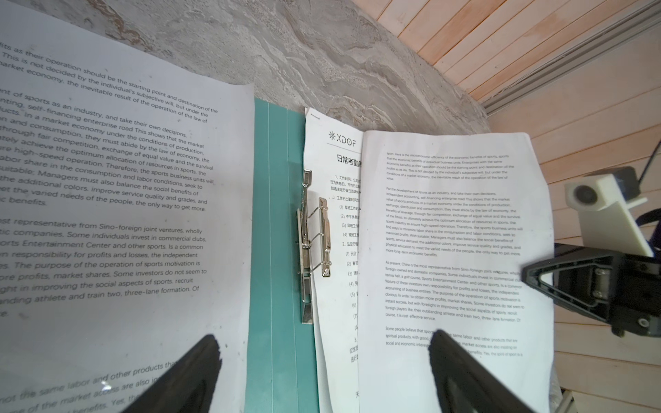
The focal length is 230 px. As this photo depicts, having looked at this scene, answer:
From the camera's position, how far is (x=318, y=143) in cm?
26.0

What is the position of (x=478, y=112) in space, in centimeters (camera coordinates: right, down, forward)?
(43.2, -26.2, 64.7)

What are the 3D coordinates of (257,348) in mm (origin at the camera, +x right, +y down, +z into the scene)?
(-52, 98, 179)

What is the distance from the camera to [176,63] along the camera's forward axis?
0.646ft

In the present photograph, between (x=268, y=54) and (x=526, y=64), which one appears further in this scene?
(x=526, y=64)

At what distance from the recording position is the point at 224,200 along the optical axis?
190 millimetres

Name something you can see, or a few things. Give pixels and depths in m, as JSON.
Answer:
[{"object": "files", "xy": [107, 179], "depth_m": 0.152}, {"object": "teal folder", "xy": [277, 214], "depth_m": 0.216}, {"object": "heading", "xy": [349, 161], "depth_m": 0.285}]

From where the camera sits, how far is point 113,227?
5.82 inches

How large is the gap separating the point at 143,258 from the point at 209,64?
0.552 ft

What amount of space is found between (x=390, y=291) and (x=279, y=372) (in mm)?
133

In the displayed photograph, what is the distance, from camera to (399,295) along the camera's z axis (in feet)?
0.83

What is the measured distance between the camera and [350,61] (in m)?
0.34

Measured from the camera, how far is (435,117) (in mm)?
470

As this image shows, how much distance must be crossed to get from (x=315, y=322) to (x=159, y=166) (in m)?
0.17

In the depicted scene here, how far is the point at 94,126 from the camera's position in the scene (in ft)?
0.51

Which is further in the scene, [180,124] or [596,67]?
[596,67]

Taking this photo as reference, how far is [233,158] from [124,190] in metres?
0.08

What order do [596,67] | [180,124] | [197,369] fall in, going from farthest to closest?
[596,67] → [180,124] → [197,369]
